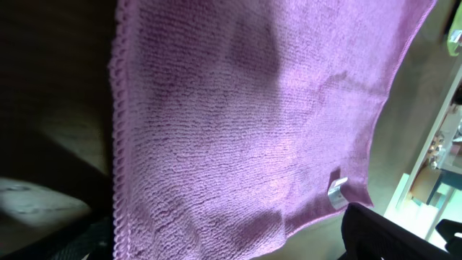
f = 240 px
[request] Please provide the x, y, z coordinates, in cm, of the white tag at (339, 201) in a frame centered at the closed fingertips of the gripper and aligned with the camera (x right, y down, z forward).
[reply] (12.0, 4.6, 16.6)
